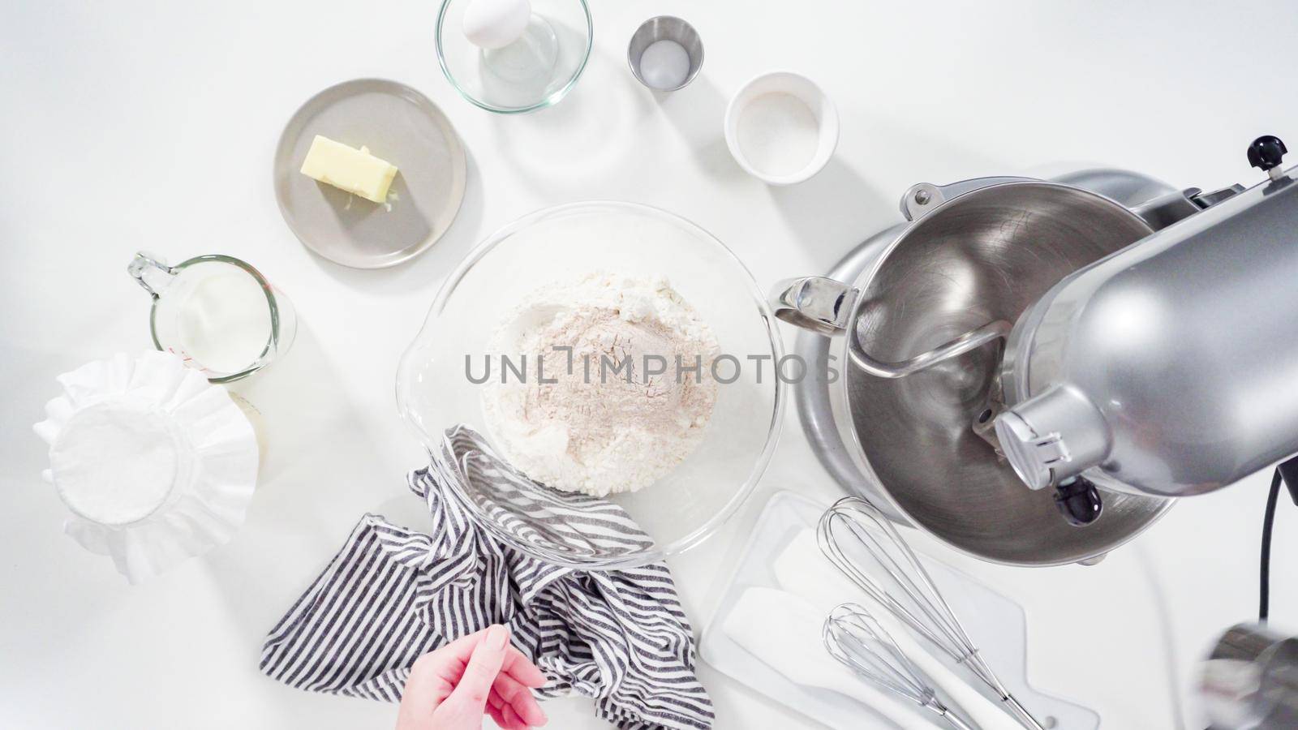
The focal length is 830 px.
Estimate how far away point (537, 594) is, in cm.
61.7
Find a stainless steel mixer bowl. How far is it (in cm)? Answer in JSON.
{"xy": [952, 394], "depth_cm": 56.1}
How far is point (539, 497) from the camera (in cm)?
58.8
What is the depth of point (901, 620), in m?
0.62
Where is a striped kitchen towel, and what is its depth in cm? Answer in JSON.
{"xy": [495, 587], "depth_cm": 62.2}
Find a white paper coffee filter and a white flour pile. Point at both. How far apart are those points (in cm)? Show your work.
White paper coffee filter: pixel (149, 461), depth ≈ 52.1 cm
White flour pile: pixel (590, 388), depth ≈ 56.3 cm
Gap in the image plane ≈ 27.7 cm
Depth gap = 56.3 − 52.1 = 4.2 cm
Total distance = √(gap in the image plane² + depth gap²) = √(27.7² + 4.2²) = 28.0 cm
